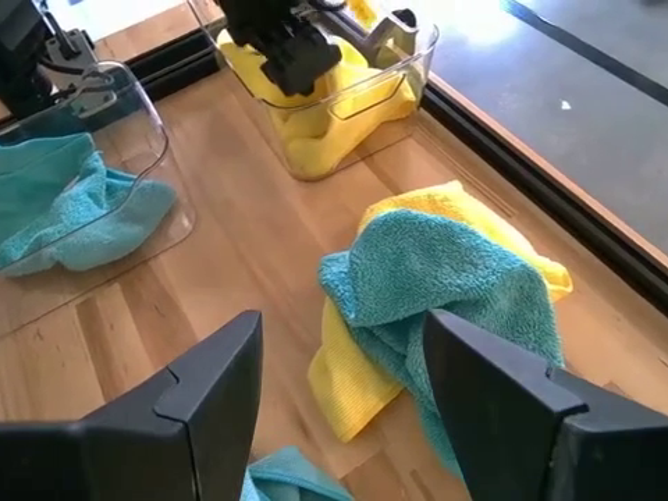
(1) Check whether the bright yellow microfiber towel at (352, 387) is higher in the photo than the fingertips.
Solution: No.
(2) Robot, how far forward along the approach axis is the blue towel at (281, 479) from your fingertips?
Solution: It's 12.9 centimeters.
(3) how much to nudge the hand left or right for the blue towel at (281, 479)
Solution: For the blue towel at (281, 479): 2.9 centimeters left.
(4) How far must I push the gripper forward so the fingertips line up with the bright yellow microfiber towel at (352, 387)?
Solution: That'd be 17.2 centimeters.
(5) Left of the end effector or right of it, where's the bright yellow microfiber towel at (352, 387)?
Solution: The answer is right.
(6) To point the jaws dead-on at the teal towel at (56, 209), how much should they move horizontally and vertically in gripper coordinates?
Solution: The gripper should go 24.3 centimeters left and 5.3 centimeters down.
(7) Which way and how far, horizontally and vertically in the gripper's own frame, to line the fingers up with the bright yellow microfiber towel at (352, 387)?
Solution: It's 2.1 centimeters right and 15.0 centimeters down.
